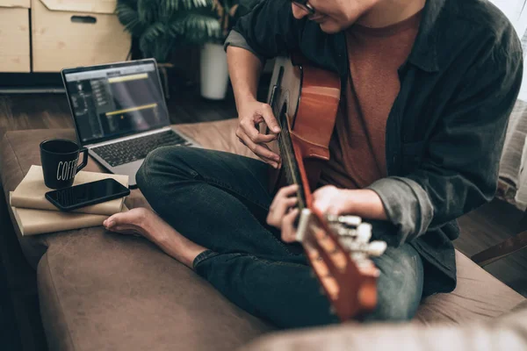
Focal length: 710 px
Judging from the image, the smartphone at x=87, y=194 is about 0.16 m long.
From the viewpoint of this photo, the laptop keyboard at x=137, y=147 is 1.83 m away.
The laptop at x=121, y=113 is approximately 0.27 m in width.
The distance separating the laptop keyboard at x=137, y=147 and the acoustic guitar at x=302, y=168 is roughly 0.76 m.
